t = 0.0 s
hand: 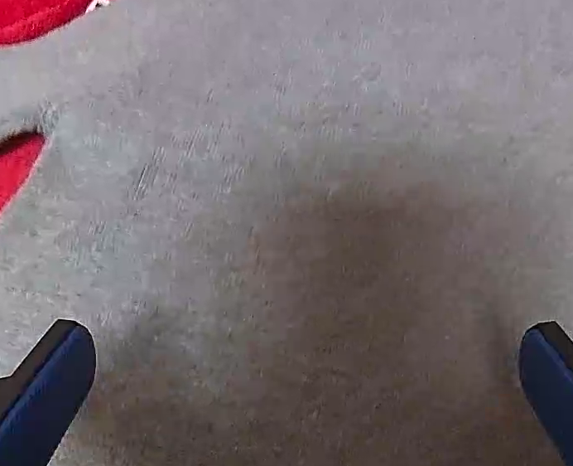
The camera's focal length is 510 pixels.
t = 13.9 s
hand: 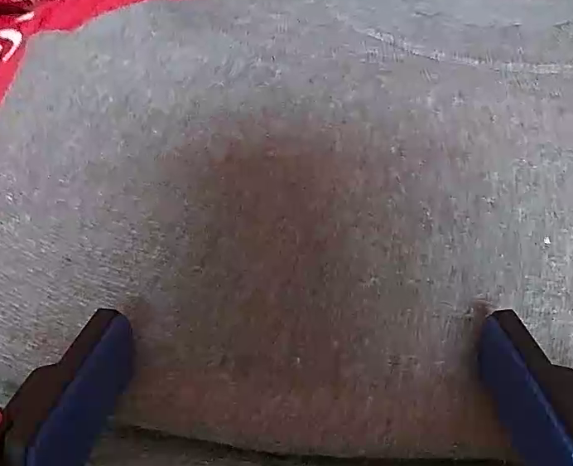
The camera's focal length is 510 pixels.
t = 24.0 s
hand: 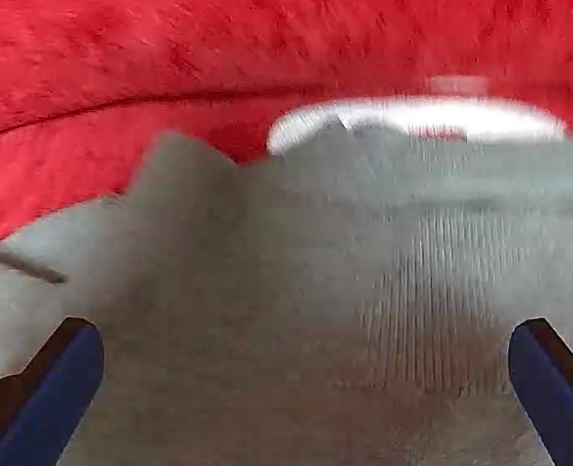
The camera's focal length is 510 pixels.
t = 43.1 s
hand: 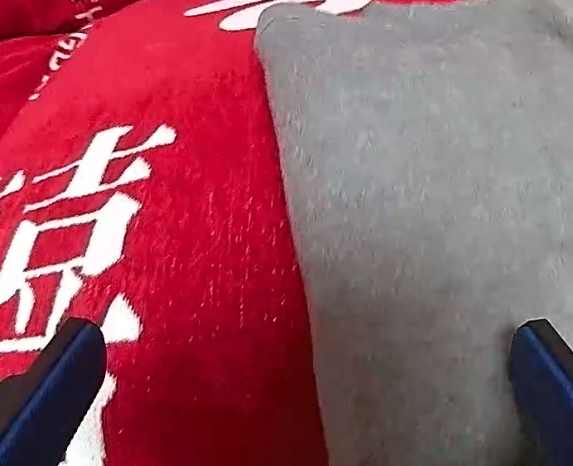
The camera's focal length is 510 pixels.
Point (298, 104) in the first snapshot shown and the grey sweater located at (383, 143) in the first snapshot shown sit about 4.0 cm from each other.
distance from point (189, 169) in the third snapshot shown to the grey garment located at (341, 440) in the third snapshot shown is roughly 10.5 cm
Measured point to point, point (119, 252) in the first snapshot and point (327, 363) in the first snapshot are 8.0 cm apart.
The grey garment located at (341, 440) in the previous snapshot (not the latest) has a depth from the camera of 13.6 cm.
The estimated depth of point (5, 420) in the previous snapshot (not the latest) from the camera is 7.5 cm.
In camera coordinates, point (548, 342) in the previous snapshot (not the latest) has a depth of 9.7 cm.
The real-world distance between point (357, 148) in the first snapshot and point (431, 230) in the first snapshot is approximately 4.3 cm.
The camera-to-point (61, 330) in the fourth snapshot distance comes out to 10.8 cm.
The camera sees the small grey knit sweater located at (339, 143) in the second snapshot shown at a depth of 16.4 cm.
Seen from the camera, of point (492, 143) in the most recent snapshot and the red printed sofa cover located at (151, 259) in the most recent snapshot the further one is the red printed sofa cover located at (151, 259) in the most recent snapshot.
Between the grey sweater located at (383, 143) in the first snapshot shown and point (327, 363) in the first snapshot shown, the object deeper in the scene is the grey sweater located at (383, 143) in the first snapshot shown.
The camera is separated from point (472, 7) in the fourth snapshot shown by 24.3 cm.
